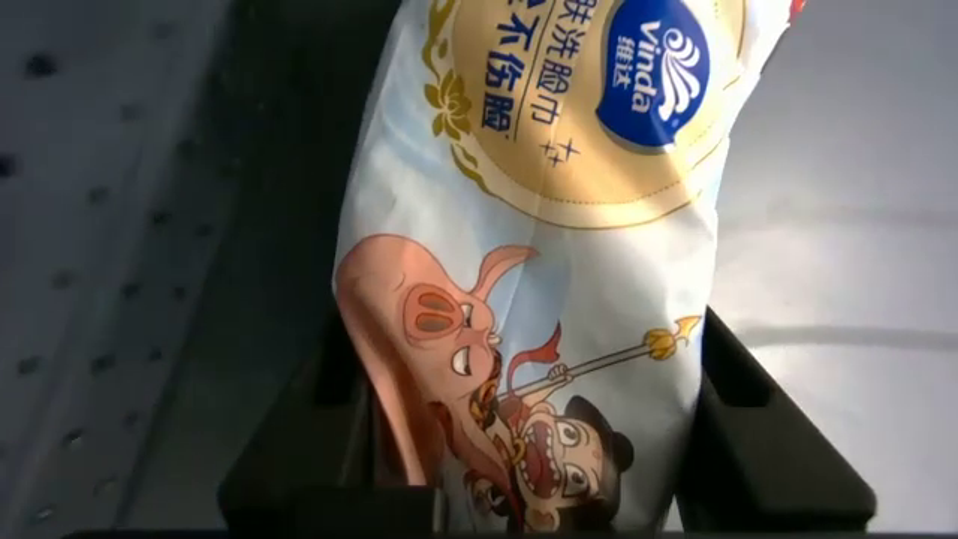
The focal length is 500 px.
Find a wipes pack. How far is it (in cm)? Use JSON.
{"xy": [527, 253], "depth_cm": 9.3}
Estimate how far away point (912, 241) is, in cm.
18.2
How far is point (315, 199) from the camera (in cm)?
21.4
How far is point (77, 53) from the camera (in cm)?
13.9
